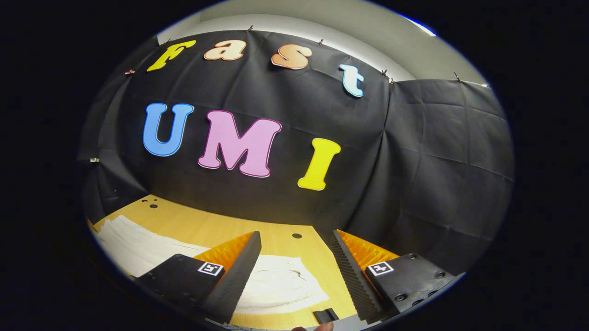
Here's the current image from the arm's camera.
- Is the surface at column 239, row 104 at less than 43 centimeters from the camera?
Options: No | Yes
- No
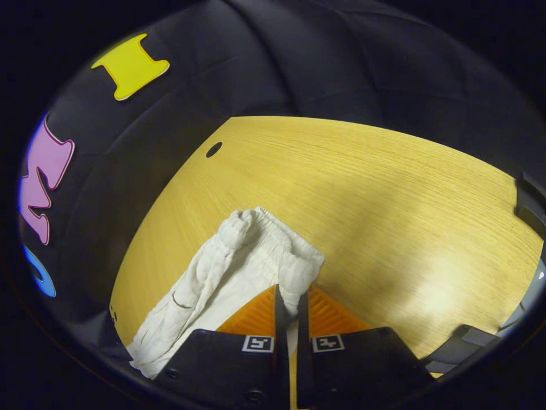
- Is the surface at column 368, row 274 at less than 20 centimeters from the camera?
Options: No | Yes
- Yes
